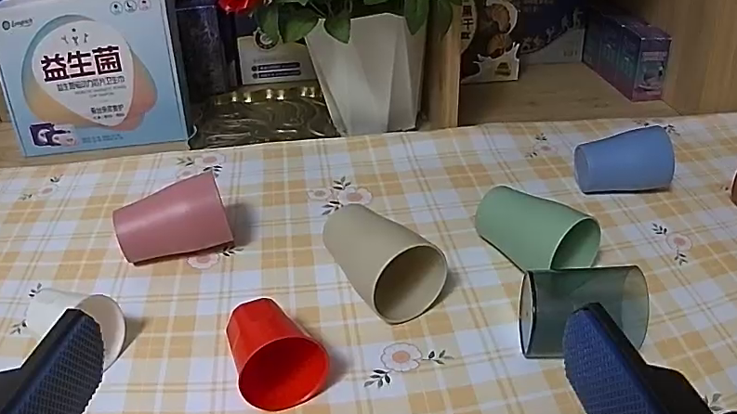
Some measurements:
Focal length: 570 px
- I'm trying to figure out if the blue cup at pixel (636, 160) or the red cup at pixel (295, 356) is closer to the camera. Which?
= red cup
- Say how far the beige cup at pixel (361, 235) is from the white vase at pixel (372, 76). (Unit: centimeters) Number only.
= 29.5
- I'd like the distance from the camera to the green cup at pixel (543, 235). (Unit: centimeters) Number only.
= 44.6
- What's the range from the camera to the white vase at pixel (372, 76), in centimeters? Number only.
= 71.1
